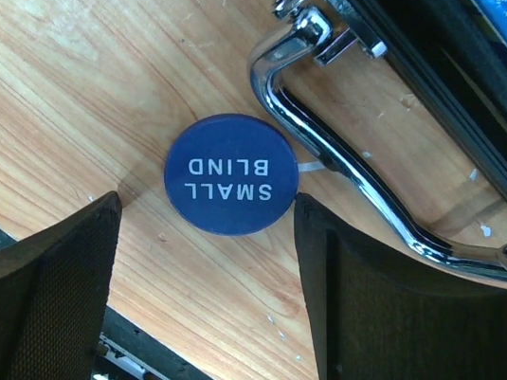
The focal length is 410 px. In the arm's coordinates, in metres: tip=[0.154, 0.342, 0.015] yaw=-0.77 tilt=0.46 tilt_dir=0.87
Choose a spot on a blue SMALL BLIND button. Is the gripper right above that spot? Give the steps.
Blue SMALL BLIND button: at (232, 164)
Going straight down, the gripper lands at: (208, 203)
Error right in the image ≈ 0.008 m
Error up in the image ≈ 0.019 m
Image right, in the arm's axes = (cos(yaw), sin(yaw)) = (cos(-0.77), sin(-0.77)) = (0.718, -0.696)
Image up, in the arm's axes = (-sin(yaw), cos(yaw)) = (0.696, 0.718)
Move = error right * image right + error up * image up = 0.008 * (0.718, -0.696) + 0.019 * (0.696, 0.718) = (0.019, 0.008) m
Target = tip + move = (0.154, 0.342) + (0.019, 0.008) = (0.173, 0.350) m
Distance to move = sqrt(0.019^2 + 0.008^2) = 0.021 m
Lined up (within 0.02 m)? 0.021 >= 0.02, so no
